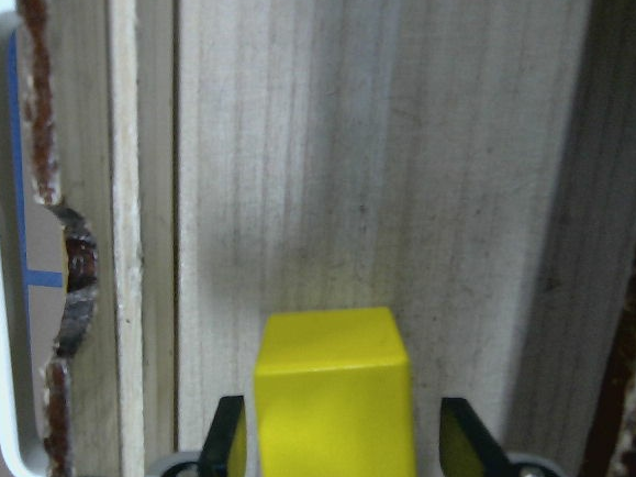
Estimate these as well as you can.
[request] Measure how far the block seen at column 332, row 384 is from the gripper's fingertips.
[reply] roughly 0.2 cm
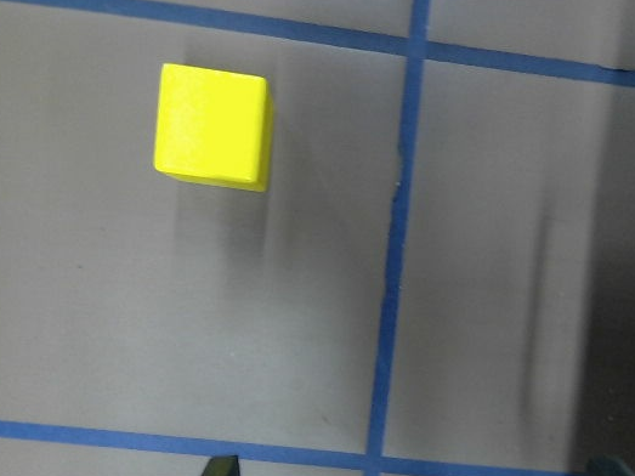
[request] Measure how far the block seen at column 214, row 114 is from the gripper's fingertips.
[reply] roughly 18.1 cm
